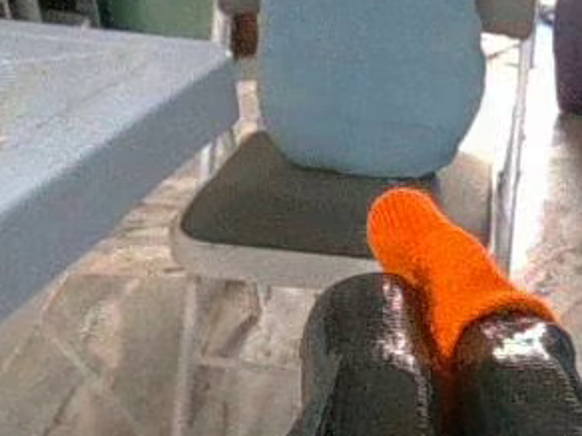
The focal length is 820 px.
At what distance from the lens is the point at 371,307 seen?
0.270 feet

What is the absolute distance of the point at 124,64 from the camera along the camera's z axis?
47.3cm

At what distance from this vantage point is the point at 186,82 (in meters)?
0.45

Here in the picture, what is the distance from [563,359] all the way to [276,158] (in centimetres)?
104.4

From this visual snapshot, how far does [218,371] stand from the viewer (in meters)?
1.34

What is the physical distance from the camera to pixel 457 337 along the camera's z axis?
0.261 ft

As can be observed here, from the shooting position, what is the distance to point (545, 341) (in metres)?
0.08

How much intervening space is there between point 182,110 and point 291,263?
0.48m

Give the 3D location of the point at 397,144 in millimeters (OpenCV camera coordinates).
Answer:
(137, -94, 1043)

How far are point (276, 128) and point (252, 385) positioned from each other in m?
0.45

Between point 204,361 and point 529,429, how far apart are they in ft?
3.53

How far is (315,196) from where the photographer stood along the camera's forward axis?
1020mm

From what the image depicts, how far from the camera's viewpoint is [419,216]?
0.339ft

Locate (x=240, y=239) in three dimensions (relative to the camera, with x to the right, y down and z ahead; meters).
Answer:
(-0.056, 0.026, 0.931)

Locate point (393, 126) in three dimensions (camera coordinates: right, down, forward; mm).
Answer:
(131, -116, 1037)

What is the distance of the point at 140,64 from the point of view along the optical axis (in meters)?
0.47
